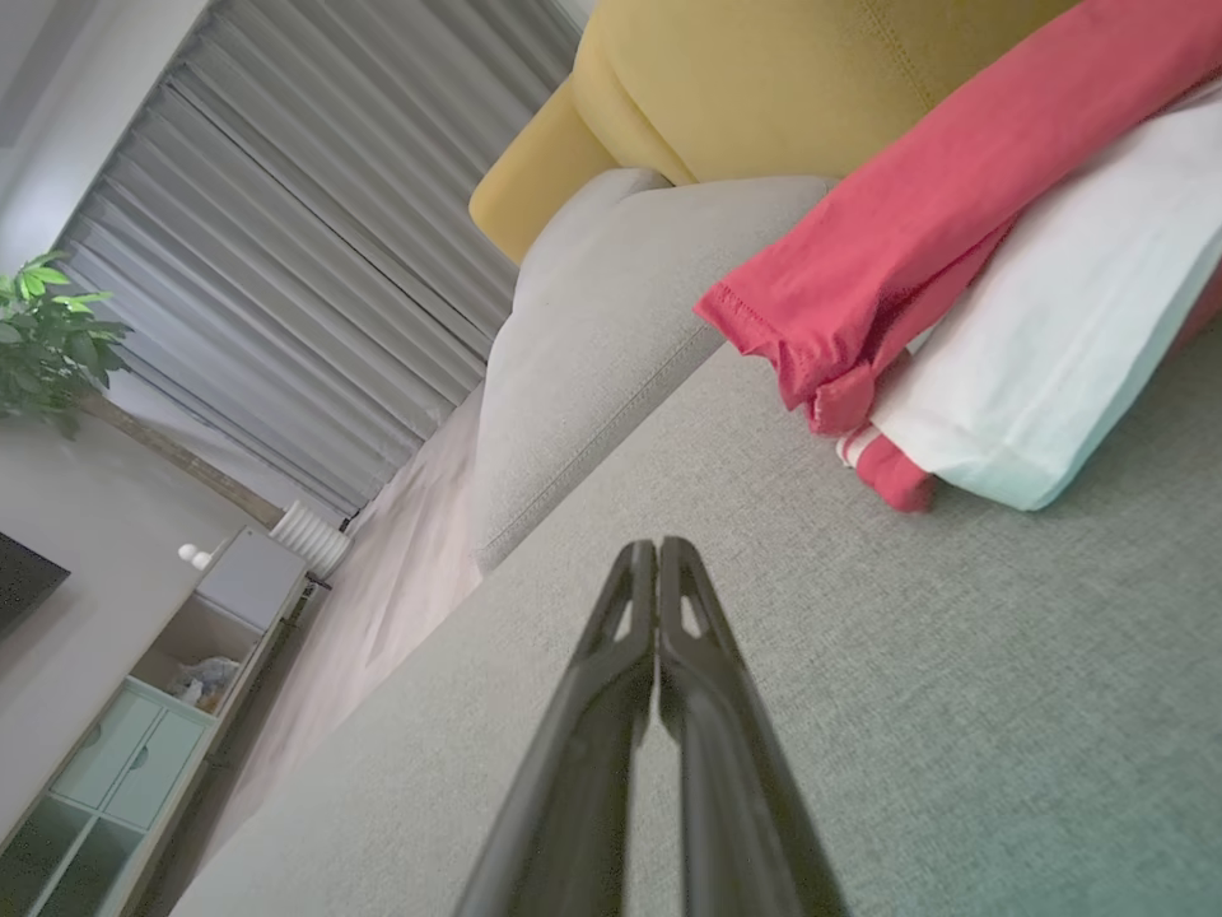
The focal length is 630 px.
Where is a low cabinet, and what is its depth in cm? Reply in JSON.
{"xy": [155, 727], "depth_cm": 197.9}
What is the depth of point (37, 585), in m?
2.227
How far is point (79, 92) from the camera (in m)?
2.801
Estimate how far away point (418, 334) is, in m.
3.569
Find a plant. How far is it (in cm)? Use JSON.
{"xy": [15, 343], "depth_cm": 247.9}
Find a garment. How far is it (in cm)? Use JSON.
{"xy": [1058, 254], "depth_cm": 16.4}
